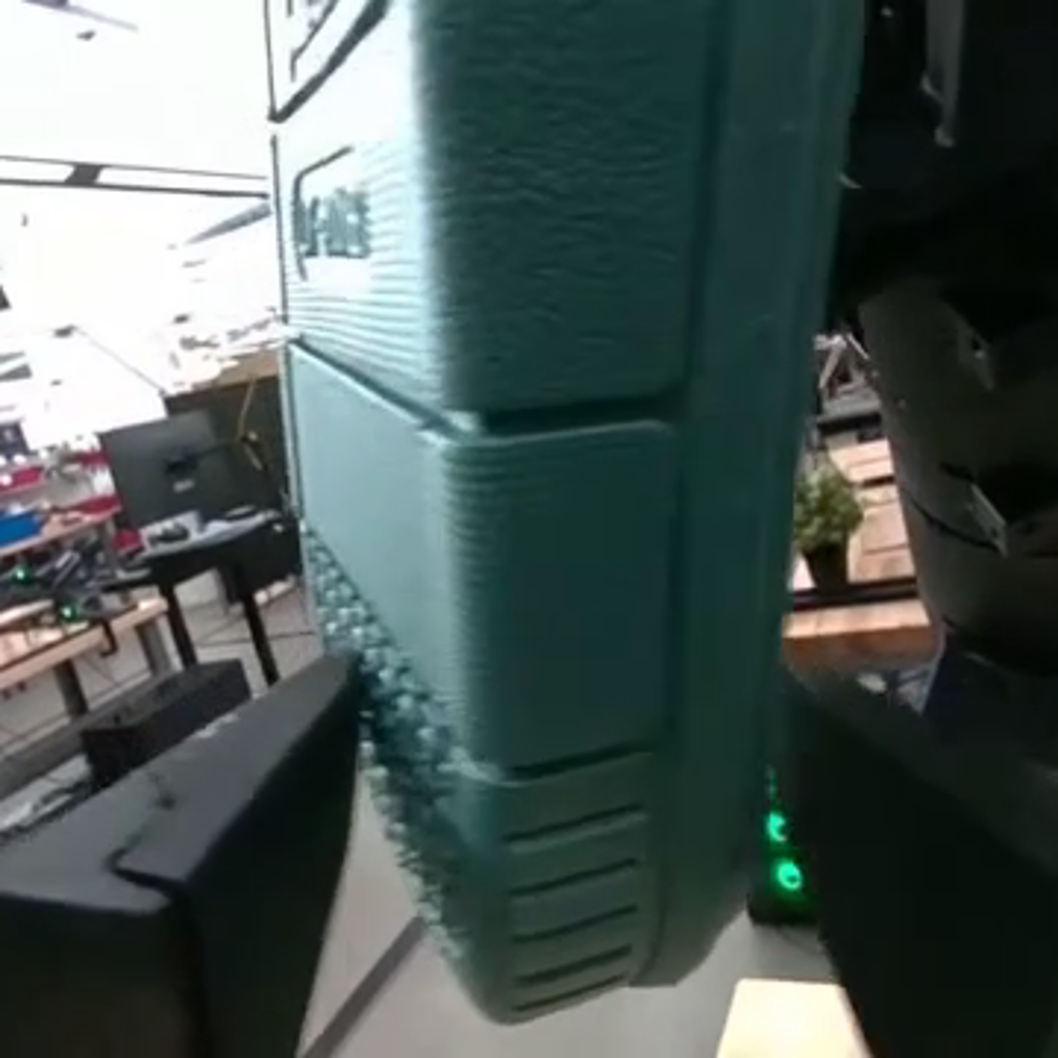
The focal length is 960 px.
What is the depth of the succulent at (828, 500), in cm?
179.3
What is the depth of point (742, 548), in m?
0.077
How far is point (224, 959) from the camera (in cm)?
6.7
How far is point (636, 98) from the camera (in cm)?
6.3
